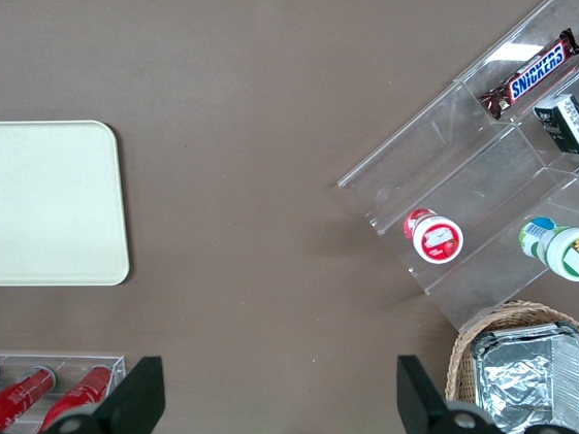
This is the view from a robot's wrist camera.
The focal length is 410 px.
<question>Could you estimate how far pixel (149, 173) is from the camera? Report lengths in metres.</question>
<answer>About 0.616 metres.</answer>
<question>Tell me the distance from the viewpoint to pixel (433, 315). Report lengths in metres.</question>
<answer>About 0.633 metres.</answer>
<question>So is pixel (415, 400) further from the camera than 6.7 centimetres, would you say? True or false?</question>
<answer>True.</answer>
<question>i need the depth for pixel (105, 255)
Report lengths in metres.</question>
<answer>About 0.645 metres.</answer>
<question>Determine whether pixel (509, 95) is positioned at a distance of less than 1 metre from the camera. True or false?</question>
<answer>True.</answer>
